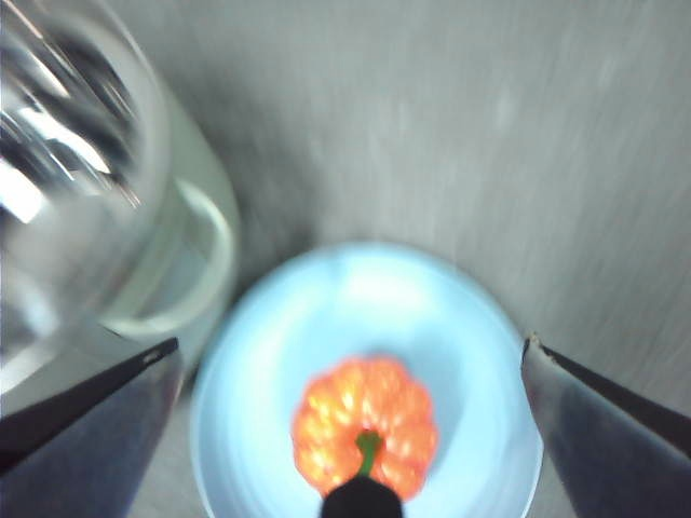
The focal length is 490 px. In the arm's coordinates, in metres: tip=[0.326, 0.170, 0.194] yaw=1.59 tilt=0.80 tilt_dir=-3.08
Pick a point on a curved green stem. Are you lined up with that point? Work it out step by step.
Curved green stem: at (368, 441)
Going straight down, the gripper lands at: (362, 411)
Offset right in the image ≈ 0.004 m
Offset up in the image ≈ -0.014 m
Image right, in the arm's axes = (cos(yaw), sin(yaw)) = (cos(1.59), sin(1.59)) = (-0.019, 1.000)
Image up, in the arm's axes = (-sin(yaw), cos(yaw)) = (-1.000, -0.019)
Move = offset right × image right + offset up × image up = 0.004 × (-0.019, 1.000) + (-0.014) × (-1.000, -0.019) = (0.014, 0.004) m
New position = tip + move = (0.326, 0.170) + (0.014, 0.004) = (0.340, 0.174) m
Distance to move = √(0.014² + 0.004²) = 0.015 m
Lined up (within 0.02 m)? 0.015 < 0.02, so yes
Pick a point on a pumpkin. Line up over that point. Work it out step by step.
Pumpkin: at (363, 421)
Going straight down, the gripper lands at: (362, 411)
Offset right in the image ≈ 0.001 m
Offset up in the image ≈ -0.005 m
Image right, in the arm's axes = (cos(yaw), sin(yaw)) = (cos(1.59), sin(1.59)) = (-0.019, 1.000)
Image up, in the arm's axes = (-sin(yaw), cos(yaw)) = (-1.000, -0.019)
Move = offset right × image right + offset up × image up = 0.001 × (-0.019, 1.000) + (-0.005) × (-1.000, -0.019) = (0.005, 0.001) m
New position = tip + move = (0.326, 0.170) + (0.005, 0.001) = (0.331, 0.171) m
Distance to move = √(0.005² + 0.001²) = 0.005 m
Lined up to begin with (within 0.02 m)? 0.005 < 0.02, so yes
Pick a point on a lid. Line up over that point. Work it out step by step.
Lid: at (82, 123)
Going straight down, the gripper lands at: (362, 411)
Offset right in the image ≈ -0.186 m
Offset up in the image ≈ 0.186 m
Image right, in the arm's axes = (cos(yaw), sin(yaw)) = (cos(1.59), sin(1.59)) = (-0.019, 1.000)
Image up, in the arm's axes = (-sin(yaw), cos(yaw)) = (-1.000, -0.019)
Move = offset right × image right + offset up × image up = -0.186 × (-0.019, 1.000) + 0.186 × (-1.000, -0.019) = (-0.182, -0.190) m
New position = tip + move = (0.326, 0.170) + (-0.182, -0.190) = (0.144, -0.020) m
Distance to move = √((-0.182)² + (-0.190)²) = 0.263 m
Lined up to begin with (within 0.02 m)? 0.263 ≥ 0.02, so no
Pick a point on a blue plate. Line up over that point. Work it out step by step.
Blue plate: at (339, 302)
Going straight down, the gripper lands at: (362, 411)
Offset right in the image ≈ -0.016 m
Offset up in the image ≈ 0.076 m
Image right, in the arm's axes = (cos(yaw), sin(yaw)) = (cos(1.59), sin(1.59)) = (-0.019, 1.000)
Image up, in the arm's axes = (-sin(yaw), cos(yaw)) = (-1.000, -0.019)
Move = offset right × image right + offset up × image up = -0.016 × (-0.019, 1.000) + 0.076 × (-1.000, -0.019) = (-0.076, -0.017) m
New position = tip + move = (0.326, 0.170) + (-0.076, -0.017) = (0.250, 0.153) m
Distance to move = √((-0.076)² + (-0.017)²) = 0.078 m
Lined up to begin with (within 0.02 m)? 0.078 ≥ 0.02, so no
